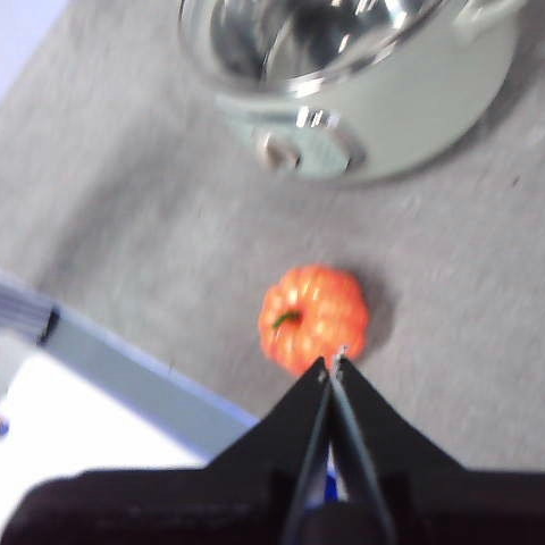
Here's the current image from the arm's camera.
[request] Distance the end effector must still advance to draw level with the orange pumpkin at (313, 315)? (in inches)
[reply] 8.5 inches
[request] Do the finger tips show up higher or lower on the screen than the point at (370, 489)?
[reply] Higher
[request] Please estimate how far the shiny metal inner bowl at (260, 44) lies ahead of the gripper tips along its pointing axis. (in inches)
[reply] 15.7 inches
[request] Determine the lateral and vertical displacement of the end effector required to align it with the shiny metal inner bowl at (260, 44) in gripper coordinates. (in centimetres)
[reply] Left 6.4 centimetres and up 9.5 centimetres
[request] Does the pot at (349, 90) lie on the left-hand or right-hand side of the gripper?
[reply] Right
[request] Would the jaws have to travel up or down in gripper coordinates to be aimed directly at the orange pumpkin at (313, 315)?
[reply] Down
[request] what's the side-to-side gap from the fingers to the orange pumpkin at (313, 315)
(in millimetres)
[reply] Left 12 millimetres
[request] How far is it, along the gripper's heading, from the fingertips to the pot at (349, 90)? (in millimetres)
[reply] 229 millimetres
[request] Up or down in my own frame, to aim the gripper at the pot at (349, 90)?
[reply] Up
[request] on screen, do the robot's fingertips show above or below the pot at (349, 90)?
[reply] Below
